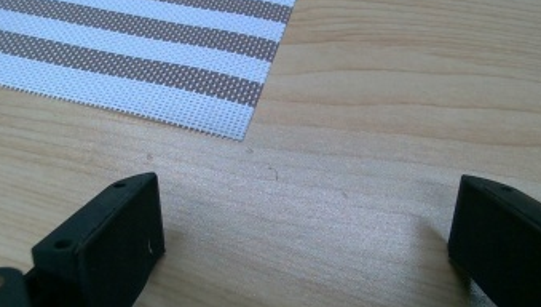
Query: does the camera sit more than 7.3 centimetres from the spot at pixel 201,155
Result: yes
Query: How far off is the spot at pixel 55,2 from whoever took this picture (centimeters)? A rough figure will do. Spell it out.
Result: sixteen centimetres
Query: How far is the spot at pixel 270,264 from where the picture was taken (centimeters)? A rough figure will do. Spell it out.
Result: ten centimetres
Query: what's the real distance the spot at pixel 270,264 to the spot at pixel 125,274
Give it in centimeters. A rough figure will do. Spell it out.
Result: four centimetres
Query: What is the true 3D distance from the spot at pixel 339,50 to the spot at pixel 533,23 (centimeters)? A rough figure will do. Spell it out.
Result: nine centimetres
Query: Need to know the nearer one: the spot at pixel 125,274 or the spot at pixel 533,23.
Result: the spot at pixel 125,274
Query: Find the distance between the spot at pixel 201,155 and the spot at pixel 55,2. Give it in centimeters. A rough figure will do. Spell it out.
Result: eleven centimetres
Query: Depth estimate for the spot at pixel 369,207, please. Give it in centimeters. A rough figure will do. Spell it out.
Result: eleven centimetres
